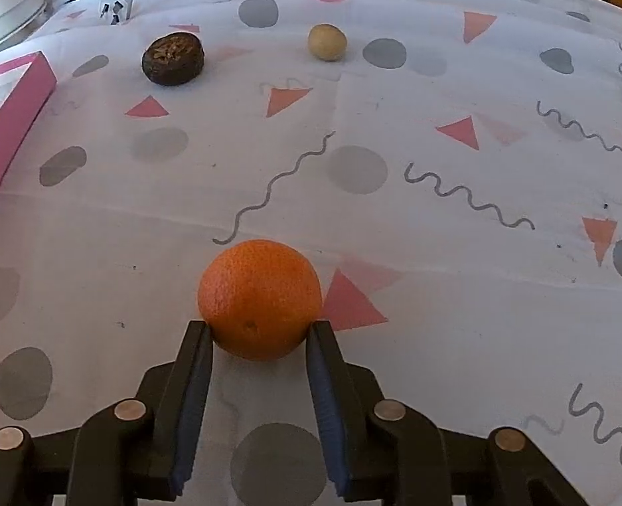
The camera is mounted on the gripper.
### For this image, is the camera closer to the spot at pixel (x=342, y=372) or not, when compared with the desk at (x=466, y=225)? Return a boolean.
True

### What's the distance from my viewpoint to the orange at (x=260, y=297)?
It's 0.114 m away.

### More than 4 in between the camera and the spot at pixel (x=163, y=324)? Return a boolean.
True

